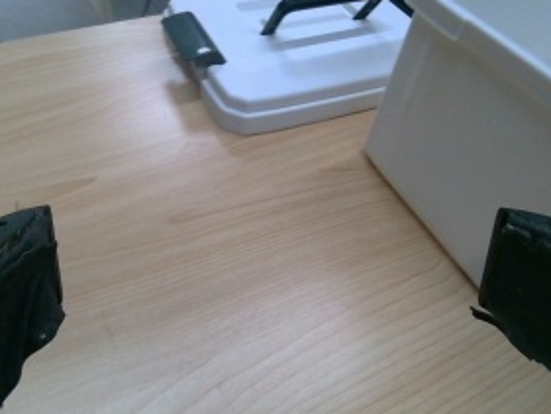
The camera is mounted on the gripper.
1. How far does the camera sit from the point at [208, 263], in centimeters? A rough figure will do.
25 cm, roughly.
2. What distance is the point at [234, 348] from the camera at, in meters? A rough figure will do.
Looks like 0.23 m.
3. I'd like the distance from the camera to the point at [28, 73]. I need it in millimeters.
Somewhere near 339 mm.
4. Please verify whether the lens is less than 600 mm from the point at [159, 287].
Yes.
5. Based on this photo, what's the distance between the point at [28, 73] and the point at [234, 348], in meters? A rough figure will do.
Looks like 0.29 m.
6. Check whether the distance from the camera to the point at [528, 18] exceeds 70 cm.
No.
